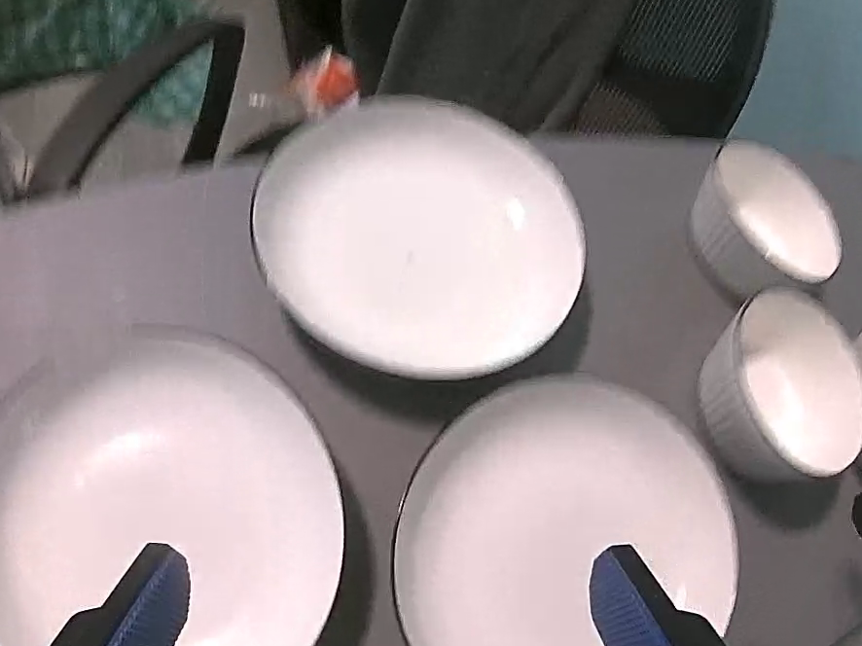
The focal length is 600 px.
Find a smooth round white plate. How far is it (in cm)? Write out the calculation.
Pixel: (418, 235)
Edges: (269, 163), (567, 312)
Size in pixels = sqrt((567 - 269)^2 + (312 - 163)^2) = 333 px
True size ≈ 16.5 cm
Depth = focal length * true size / size in pixels = 600 * 16.5 / 333 = 29.7 cm
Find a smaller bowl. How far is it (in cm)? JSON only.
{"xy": [765, 227], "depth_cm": 35.0}
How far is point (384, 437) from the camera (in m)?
0.276
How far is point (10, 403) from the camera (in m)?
0.224
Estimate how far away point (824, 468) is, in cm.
26.5
